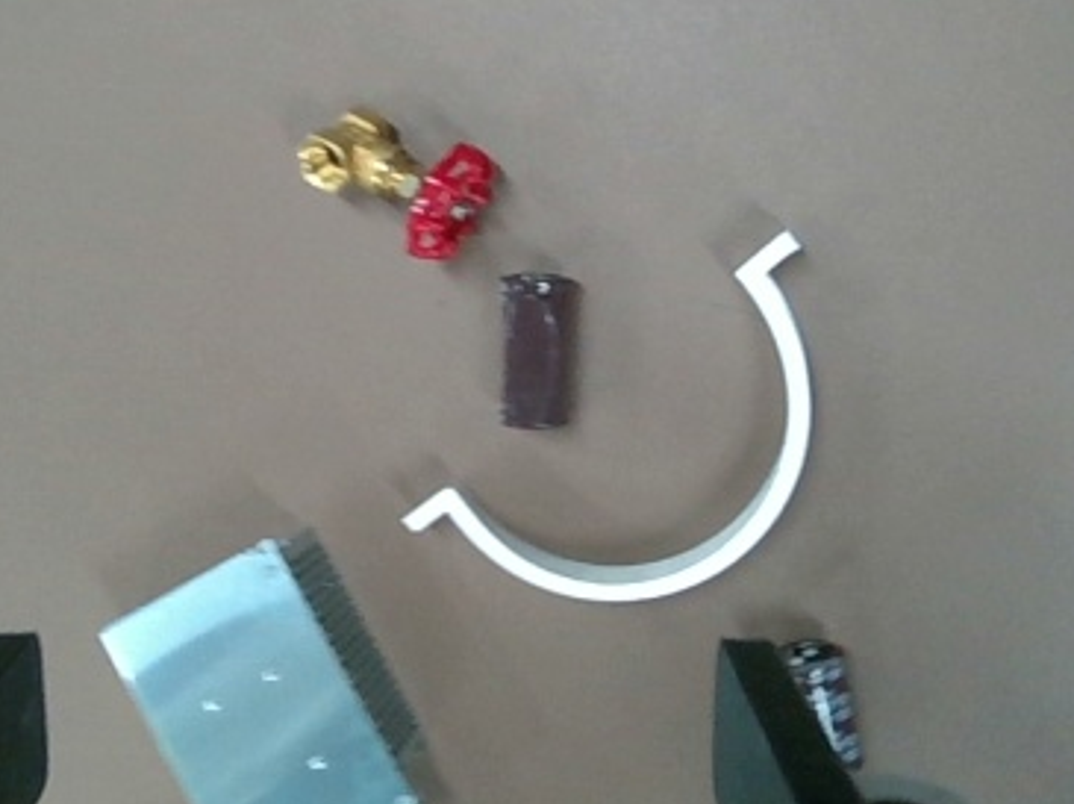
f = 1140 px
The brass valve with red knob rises 4.6 cm from the table.
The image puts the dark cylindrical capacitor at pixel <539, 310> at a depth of 46.1 cm.
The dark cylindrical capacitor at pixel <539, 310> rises 2.5 cm from the table.
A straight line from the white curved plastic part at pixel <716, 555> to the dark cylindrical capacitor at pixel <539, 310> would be 11.9 cm long.
